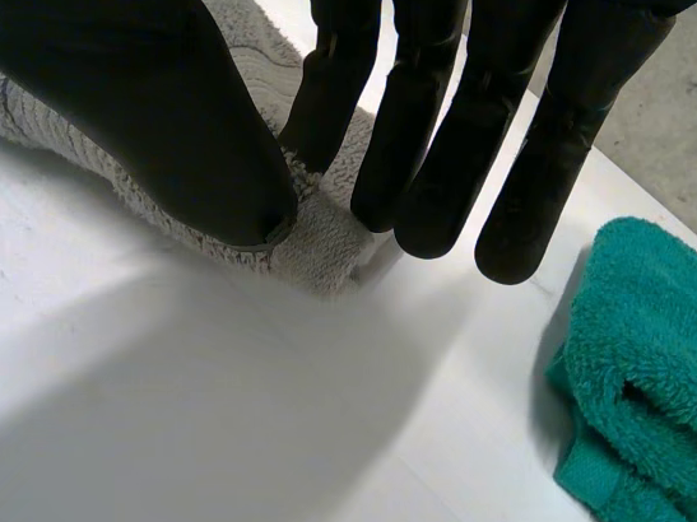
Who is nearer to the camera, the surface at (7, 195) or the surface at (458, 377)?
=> I'd say the surface at (7, 195).
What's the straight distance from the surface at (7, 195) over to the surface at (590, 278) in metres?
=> Roughly 0.231 meters in a straight line.
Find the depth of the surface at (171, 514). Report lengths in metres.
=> The depth is 0.118 meters.
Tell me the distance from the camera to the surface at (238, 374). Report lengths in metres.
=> Approximately 0.146 meters.
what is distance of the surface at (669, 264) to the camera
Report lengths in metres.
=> It's about 0.265 meters away.
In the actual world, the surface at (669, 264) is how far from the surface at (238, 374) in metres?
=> Just about 0.239 meters.
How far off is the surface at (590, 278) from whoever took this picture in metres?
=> It's 0.232 meters away.
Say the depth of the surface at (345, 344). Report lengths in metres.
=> Maybe 0.174 meters.
